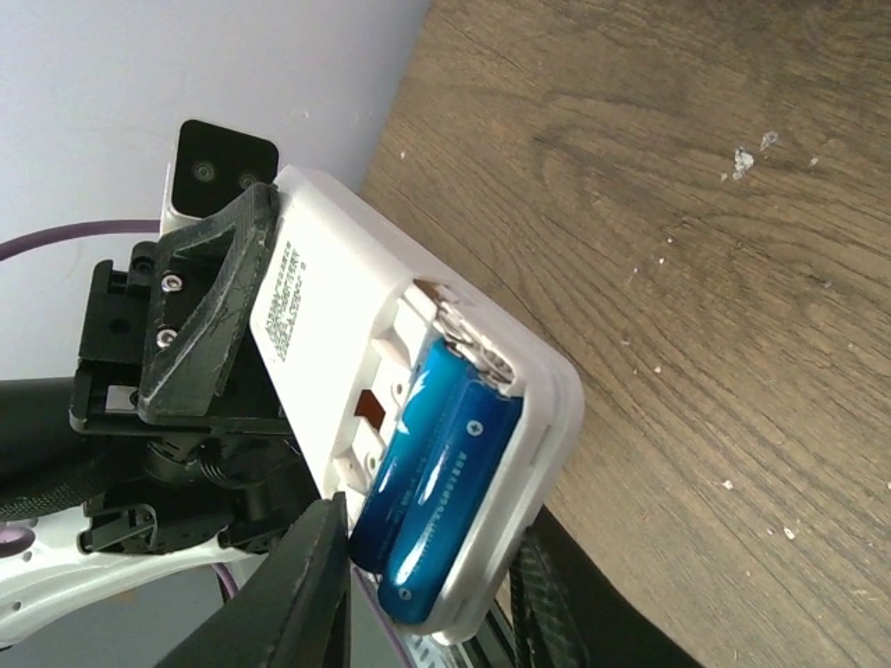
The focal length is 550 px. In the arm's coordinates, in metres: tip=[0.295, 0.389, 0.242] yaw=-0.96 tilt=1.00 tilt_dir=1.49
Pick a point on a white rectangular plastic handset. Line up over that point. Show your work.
White rectangular plastic handset: pixel (357, 316)
Going straight down, the gripper lands at: (845, 457)
Offset right in the image ≈ -0.014 m
Offset up in the image ≈ 0.038 m
Image right, in the arm's axes = (cos(yaw), sin(yaw)) = (cos(-0.96), sin(-0.96)) = (0.574, -0.819)
Image up, in the arm's axes = (-sin(yaw), cos(yaw)) = (0.819, 0.574)
Move = offset right × image right + offset up × image up = -0.014 × (0.574, -0.819) + 0.038 × (0.819, 0.574) = (0.023, 0.033) m
New position = tip + move = (0.295, 0.389) + (0.023, 0.033) = (0.318, 0.422) m
Distance to move = √(0.023² + 0.033²) = 0.040 m
Lined up already (within 0.02 m)? 0.040 ≥ 0.02, so no
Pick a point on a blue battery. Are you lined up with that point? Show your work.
Blue battery: pixel (481, 423)
Going straight down, the gripper lands at: (845, 457)
Offset right in the image ≈ 0.018 m (as if seen from straight overhead; perspective puts the point's pixel left of the landing spot)
Offset up in the image ≈ 0.019 m
Image right, in the arm's axes = (cos(yaw), sin(yaw)) = (cos(-0.96), sin(-0.96)) = (0.574, -0.819)
Image up, in the arm's axes = (-sin(yaw), cos(yaw)) = (0.819, 0.574)
Move = offset right × image right + offset up × image up = 0.018 × (0.574, -0.819) + 0.019 × (0.819, 0.574) = (0.026, -0.004) m
New position = tip + move = (0.295, 0.389) + (0.026, -0.004) = (0.321, 0.385) m
Distance to move = √(0.026² + (-0.004)²) = 0.026 m
Lined up (within 0.02 m)? 0.026 ≥ 0.02, so no
